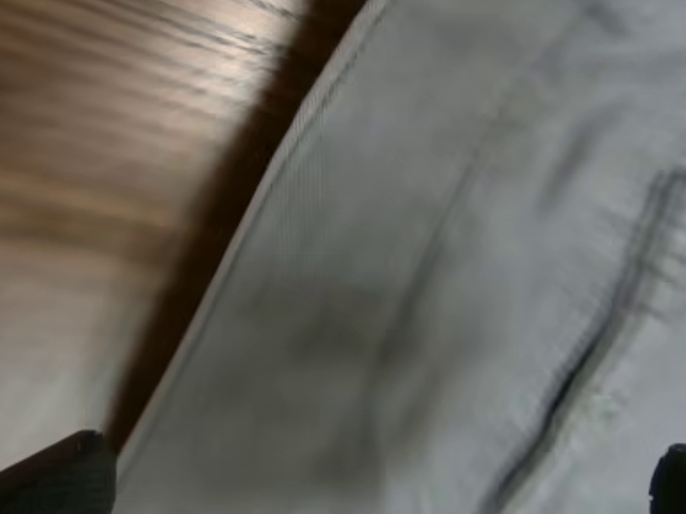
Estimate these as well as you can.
the spot at pixel (278, 6) camera distance: 12 cm.
the spot at pixel (315, 449) camera distance: 16 cm.
the spot at pixel (640, 66) camera distance: 15 cm.
the spot at pixel (41, 299) camera distance: 13 cm.
the spot at pixel (513, 387) camera distance: 18 cm.
the spot at pixel (625, 278) camera distance: 17 cm.
the spot at pixel (379, 202) depth: 14 cm.
distance between the spot at pixel (278, 6) and the spot at pixel (625, 278): 13 cm.
